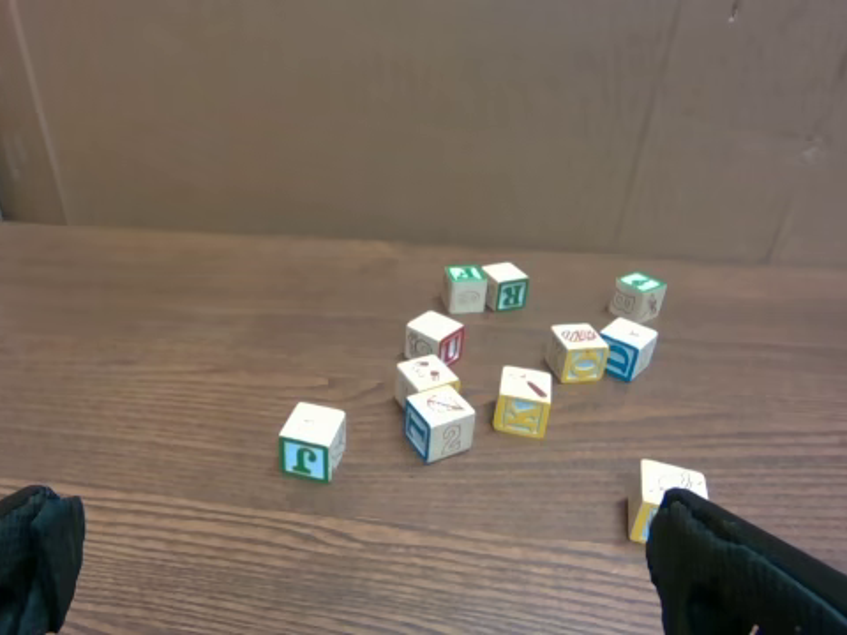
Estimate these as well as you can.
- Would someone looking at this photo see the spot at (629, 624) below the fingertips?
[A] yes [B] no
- A
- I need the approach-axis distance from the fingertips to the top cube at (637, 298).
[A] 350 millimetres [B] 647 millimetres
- A
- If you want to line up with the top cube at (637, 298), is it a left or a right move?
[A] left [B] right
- B
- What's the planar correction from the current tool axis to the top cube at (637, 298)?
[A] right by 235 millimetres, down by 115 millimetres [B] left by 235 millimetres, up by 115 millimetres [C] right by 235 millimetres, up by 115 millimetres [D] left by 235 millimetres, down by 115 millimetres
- A
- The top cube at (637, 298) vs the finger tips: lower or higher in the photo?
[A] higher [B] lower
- A
